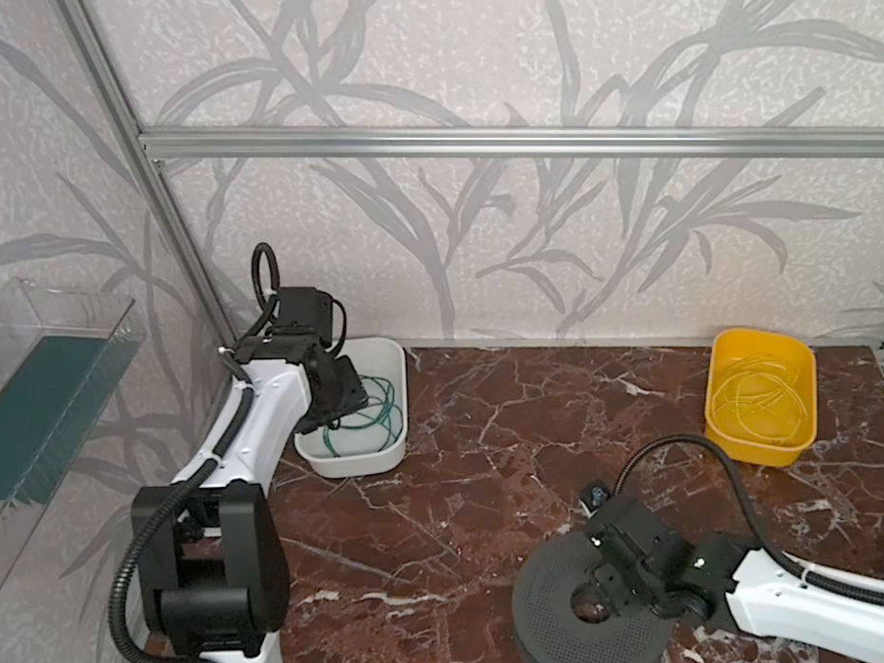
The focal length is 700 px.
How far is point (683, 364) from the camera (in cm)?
121.9
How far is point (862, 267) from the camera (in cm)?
116.8
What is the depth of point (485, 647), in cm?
89.5
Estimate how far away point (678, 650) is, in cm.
89.2
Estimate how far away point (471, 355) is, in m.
1.227
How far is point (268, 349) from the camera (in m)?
0.692
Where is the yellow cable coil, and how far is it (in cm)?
(765, 396), 113.5 cm
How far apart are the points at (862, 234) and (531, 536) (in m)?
0.715
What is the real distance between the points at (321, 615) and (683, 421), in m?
0.622
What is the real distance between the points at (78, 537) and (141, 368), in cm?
26.0
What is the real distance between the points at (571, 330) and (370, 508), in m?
0.486
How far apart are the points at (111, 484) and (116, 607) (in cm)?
55.7
